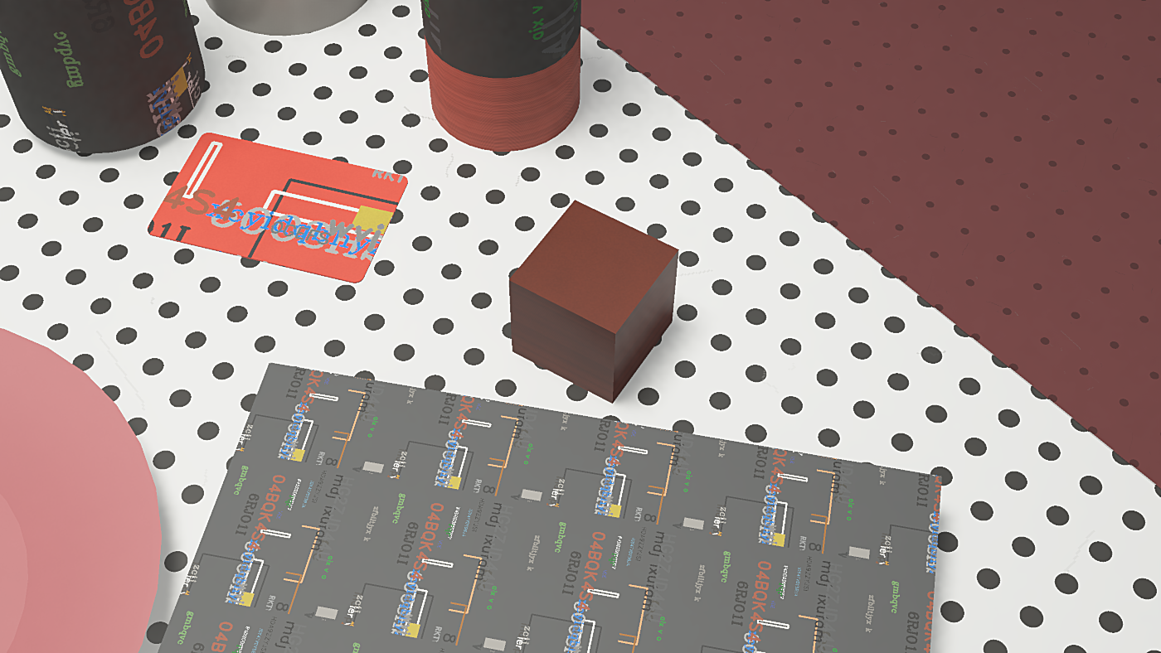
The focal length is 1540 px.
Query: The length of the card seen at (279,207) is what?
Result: 8.6cm
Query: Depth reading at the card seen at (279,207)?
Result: 58.4cm
